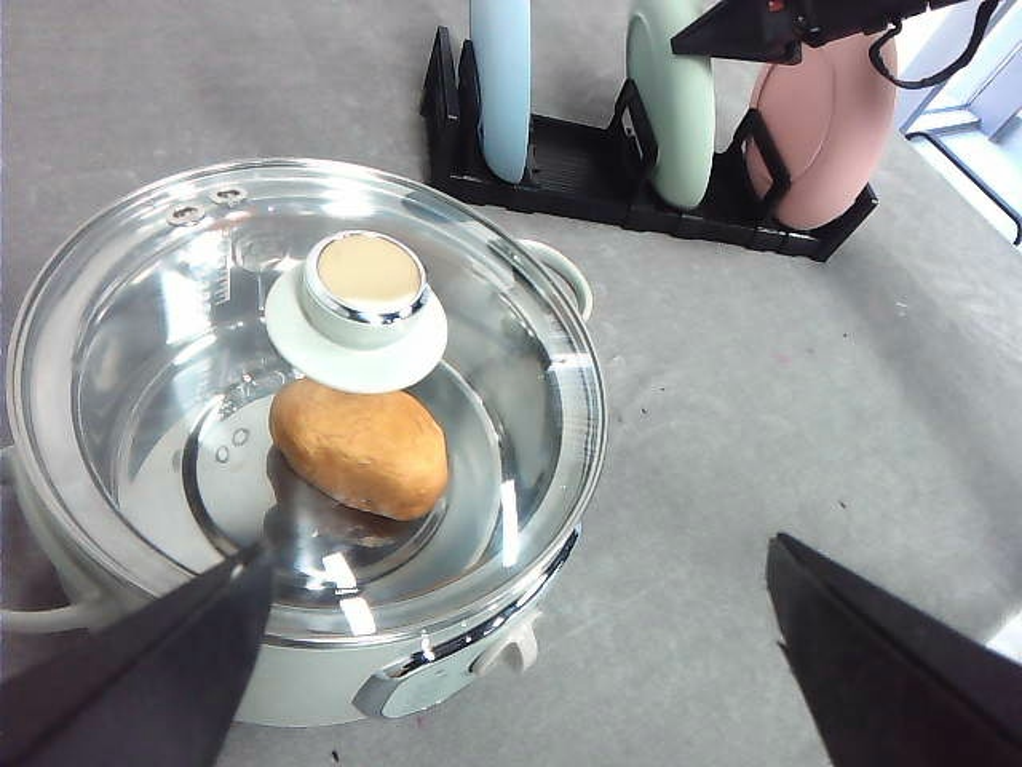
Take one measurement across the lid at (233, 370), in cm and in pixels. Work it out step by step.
True span ≈ 23.9 cm
Edge pixels: (27, 296), (586, 498)
Apparent span = √((586 - 27)² + (498 - 296)²) = 594 px
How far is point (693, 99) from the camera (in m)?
0.57
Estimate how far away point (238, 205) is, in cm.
34.7
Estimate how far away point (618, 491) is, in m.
0.50
